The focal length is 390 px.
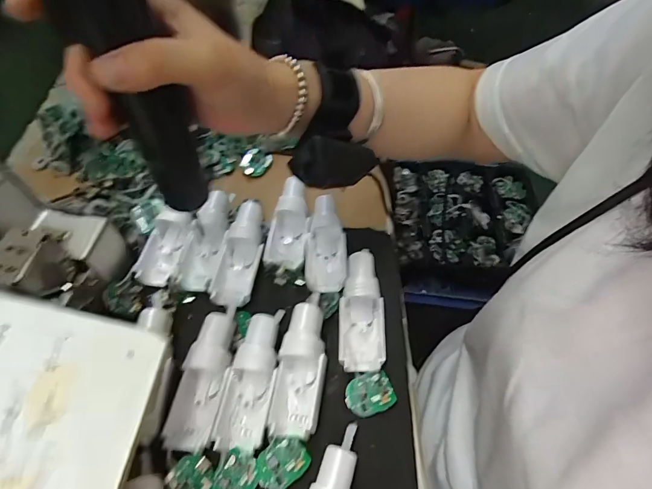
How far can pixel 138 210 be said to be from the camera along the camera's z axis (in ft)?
1.276

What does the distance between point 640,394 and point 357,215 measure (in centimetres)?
26.1

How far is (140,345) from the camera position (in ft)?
0.770

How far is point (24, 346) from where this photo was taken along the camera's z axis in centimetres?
21.3

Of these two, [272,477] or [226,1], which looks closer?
[272,477]

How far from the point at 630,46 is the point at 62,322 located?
0.354 metres

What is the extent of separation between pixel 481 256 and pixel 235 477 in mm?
630

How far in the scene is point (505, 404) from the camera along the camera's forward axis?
23.1 cm

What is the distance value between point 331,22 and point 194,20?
361 millimetres

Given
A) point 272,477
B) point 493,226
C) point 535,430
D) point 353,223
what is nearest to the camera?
point 535,430

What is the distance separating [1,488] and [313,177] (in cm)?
23.4

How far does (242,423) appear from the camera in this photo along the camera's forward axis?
28.8 cm

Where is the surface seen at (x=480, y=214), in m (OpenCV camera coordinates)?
(0.315, -0.061, 0.803)

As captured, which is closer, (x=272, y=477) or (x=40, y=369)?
(x=40, y=369)

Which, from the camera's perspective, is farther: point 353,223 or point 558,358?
point 353,223

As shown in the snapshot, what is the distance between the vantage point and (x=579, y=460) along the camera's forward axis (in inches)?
7.17

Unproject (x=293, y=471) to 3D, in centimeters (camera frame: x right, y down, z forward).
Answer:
(-2.2, 15.7, 27.3)

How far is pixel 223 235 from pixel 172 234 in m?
0.049

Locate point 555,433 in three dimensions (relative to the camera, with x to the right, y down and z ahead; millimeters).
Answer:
(114, 94, 197)

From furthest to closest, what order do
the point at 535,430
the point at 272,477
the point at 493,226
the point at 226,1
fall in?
the point at 493,226 > the point at 226,1 > the point at 272,477 > the point at 535,430

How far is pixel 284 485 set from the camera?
0.881ft

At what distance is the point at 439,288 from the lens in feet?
2.482

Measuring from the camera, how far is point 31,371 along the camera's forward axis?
0.210m
